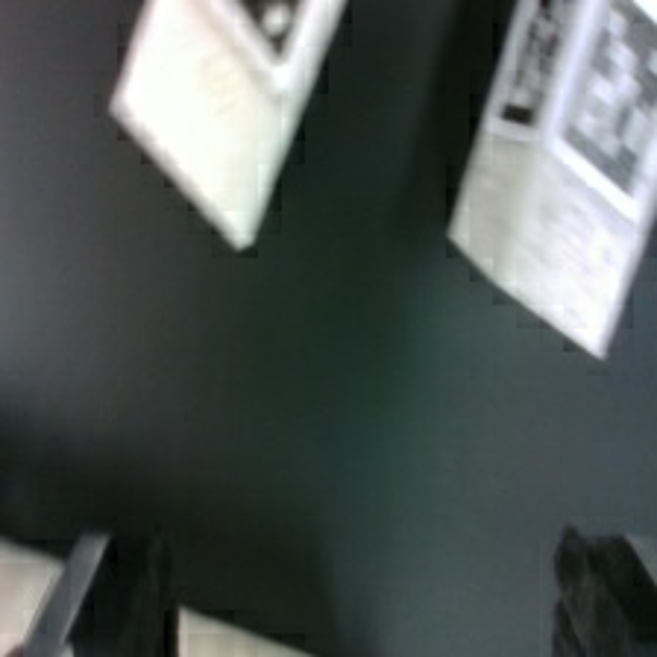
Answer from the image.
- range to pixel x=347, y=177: 13cm.
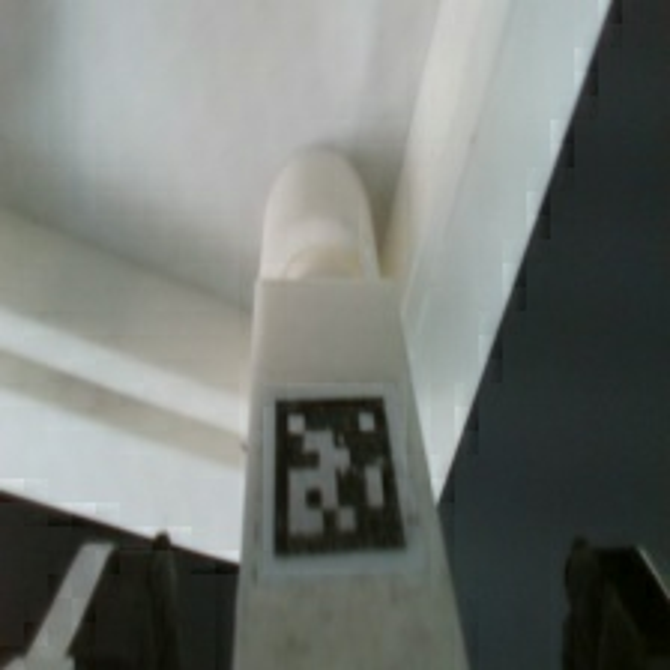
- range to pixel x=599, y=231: 15cm.
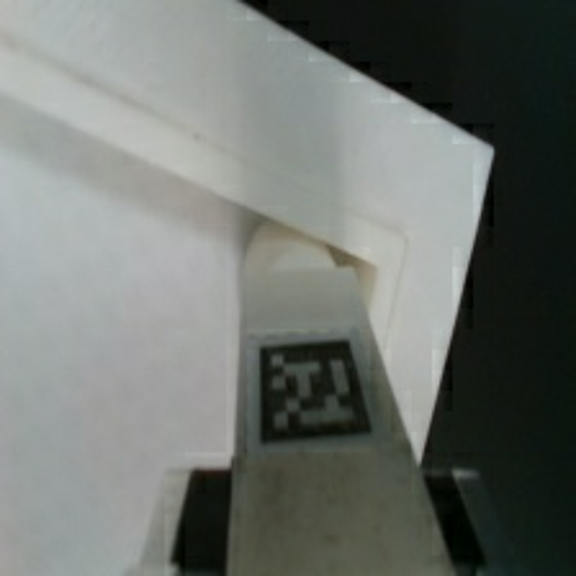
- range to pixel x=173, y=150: 10cm.
